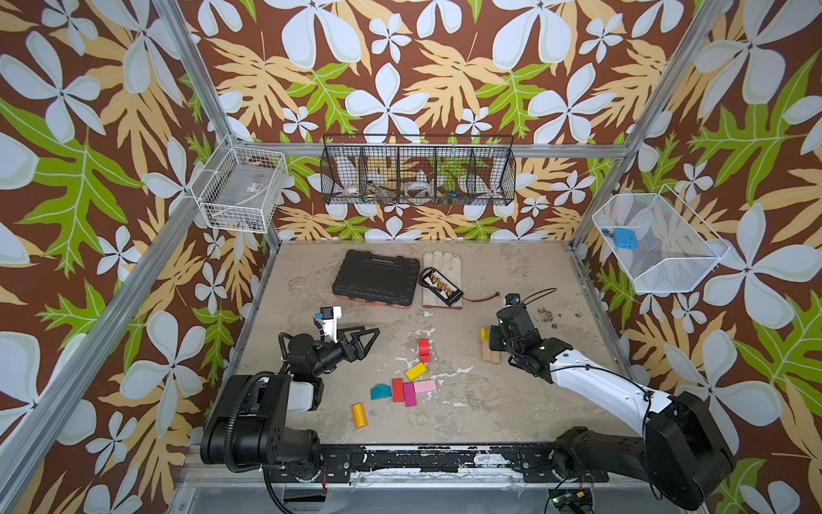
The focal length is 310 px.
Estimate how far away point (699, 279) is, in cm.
71.2
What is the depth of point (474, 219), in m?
1.19
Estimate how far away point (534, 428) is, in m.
0.81
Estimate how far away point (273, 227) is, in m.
1.21
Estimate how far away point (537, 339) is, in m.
0.67
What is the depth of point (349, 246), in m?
1.24
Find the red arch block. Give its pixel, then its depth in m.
(425, 348), 0.944 m
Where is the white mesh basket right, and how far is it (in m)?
(663, 247), 0.829 m
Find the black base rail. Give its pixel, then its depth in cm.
(551, 462), 74.3 cm
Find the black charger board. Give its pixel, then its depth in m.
(431, 279), 1.068 m
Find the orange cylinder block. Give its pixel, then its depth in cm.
(360, 414), 82.0 cm
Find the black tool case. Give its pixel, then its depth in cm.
(362, 277), 105.7 cm
